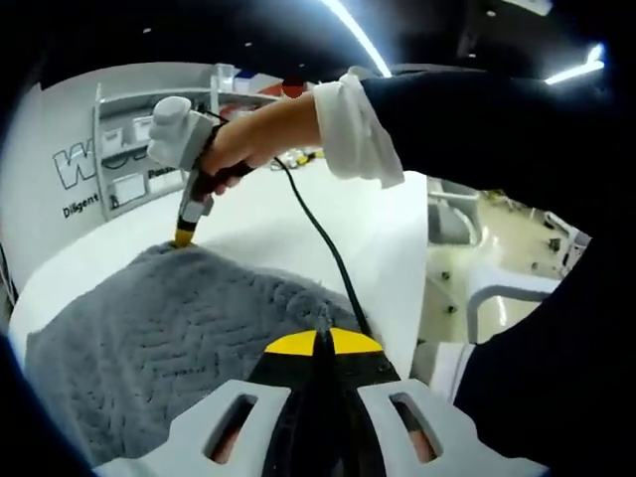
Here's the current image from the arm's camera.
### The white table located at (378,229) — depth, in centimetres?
28.6

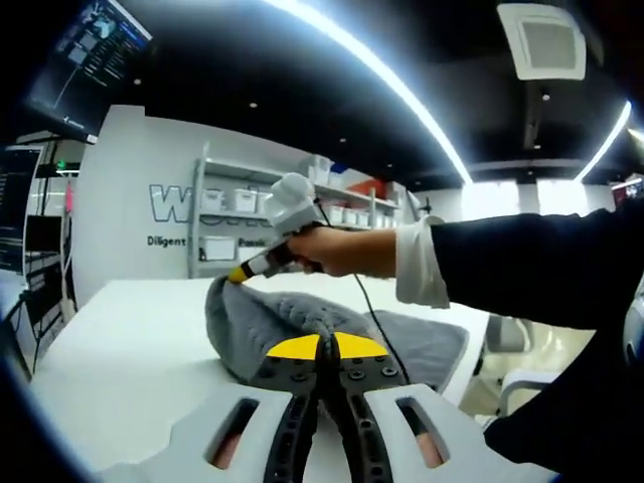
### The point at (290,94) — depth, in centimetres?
222.5

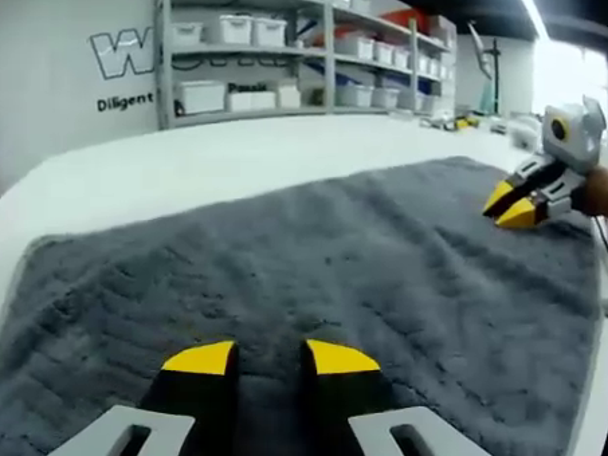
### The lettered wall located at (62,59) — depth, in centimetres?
144.9

